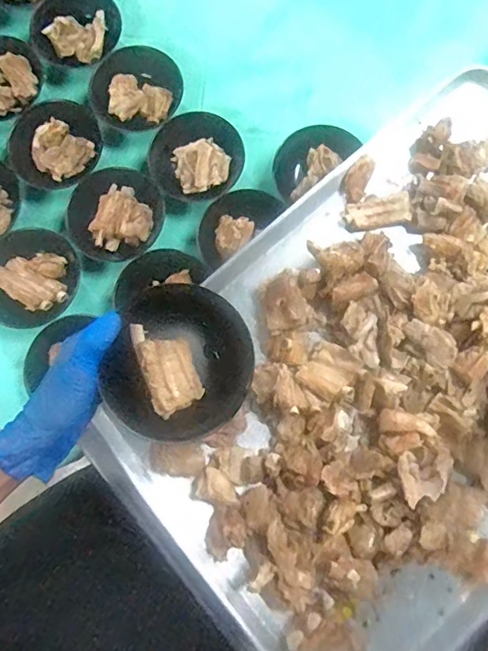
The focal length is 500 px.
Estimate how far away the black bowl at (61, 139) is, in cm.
76.6
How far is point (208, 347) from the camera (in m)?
0.450
